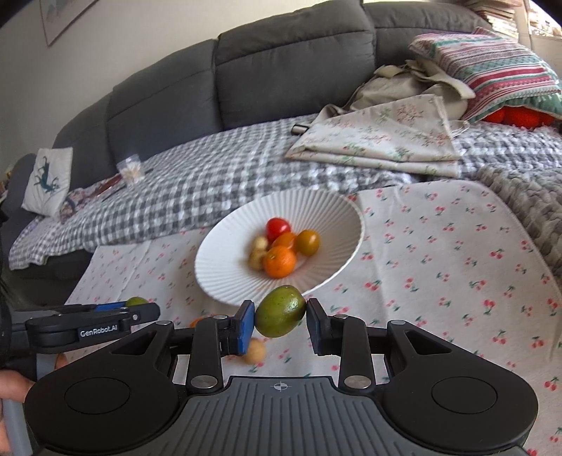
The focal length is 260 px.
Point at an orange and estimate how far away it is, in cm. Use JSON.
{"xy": [280, 262], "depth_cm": 29.9}
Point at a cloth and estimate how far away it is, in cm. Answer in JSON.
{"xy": [442, 260], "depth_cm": 26.3}
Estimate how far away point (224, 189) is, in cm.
46.7
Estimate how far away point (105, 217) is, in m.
0.544
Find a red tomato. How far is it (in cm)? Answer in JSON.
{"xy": [276, 227], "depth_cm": 35.3}
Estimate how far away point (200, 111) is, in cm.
87.6
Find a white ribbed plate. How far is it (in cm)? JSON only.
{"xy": [225, 276], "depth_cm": 32.2}
